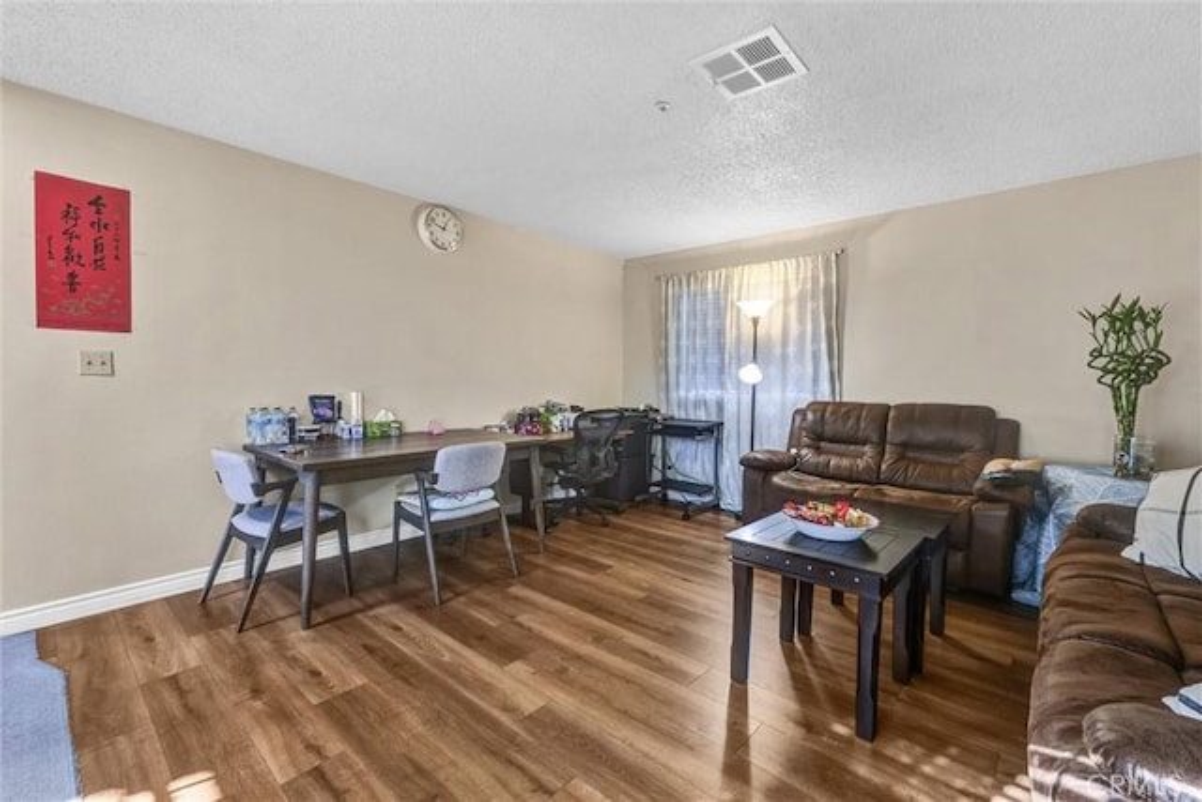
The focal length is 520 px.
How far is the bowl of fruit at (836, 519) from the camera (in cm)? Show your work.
Edges: (788, 520), (878, 520)
Actual span: about 34.7 cm
Span in the image = 878 - 788 = 90 px
Distance = focal length * actual span / span in the image = 520 * 34.7 / 90 = 200.5 cm
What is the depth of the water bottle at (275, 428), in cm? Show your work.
Edges: (276, 407), (277, 444)
Actual span: about 21.0 cm
Span in the image = sqrt((277 - 276)^2 + (444 - 407)^2) = 37 px
Distance = focal length * actual span / span in the image = 520 * 21.0 / 37 = 295.1 cm
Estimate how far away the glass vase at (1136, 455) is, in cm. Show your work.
Edges: (1133, 436), (1133, 478)
Actual span: about 22.0 cm
Span in the image = 478 - 436 = 42 px
Distance = focal length * actual span / span in the image = 520 * 22.0 / 42 = 272.4 cm
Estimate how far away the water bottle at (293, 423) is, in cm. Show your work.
Edges: (293, 406), (292, 444)
Actual span: about 22.0 cm
Span in the image = sqrt((293 - 292)^2 + (444 - 406)^2) = 38 px
Distance = focal length * actual span / span in the image = 520 * 22.0 / 38 = 301.1 cm
